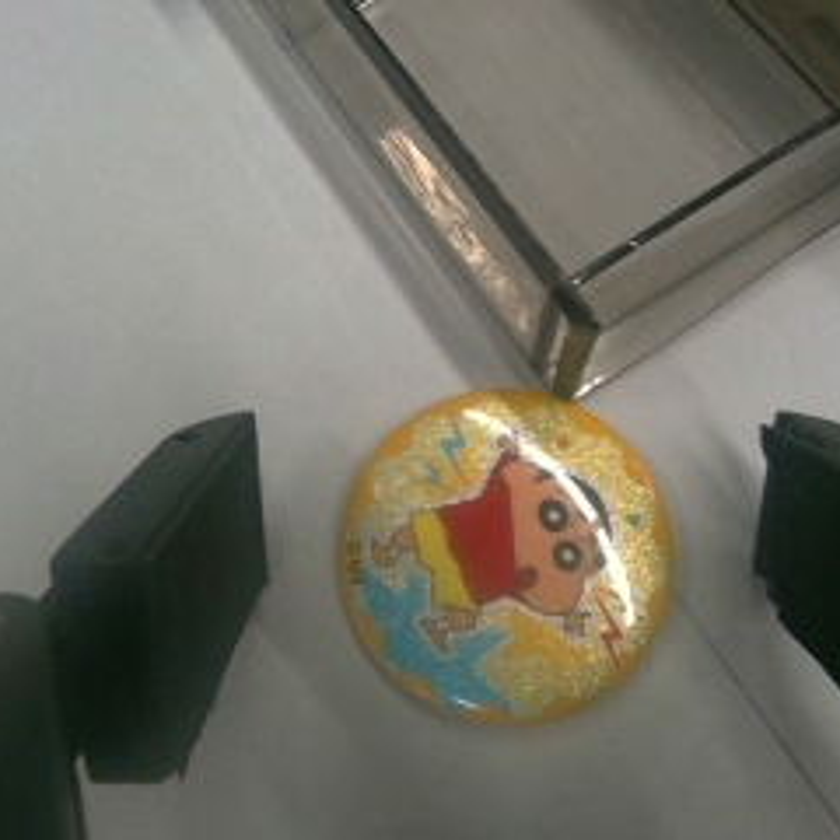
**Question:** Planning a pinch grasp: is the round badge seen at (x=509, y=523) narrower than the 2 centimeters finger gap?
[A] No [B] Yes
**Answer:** [A]

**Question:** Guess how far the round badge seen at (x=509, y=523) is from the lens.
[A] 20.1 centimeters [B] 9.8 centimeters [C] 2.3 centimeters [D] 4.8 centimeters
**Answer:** [B]

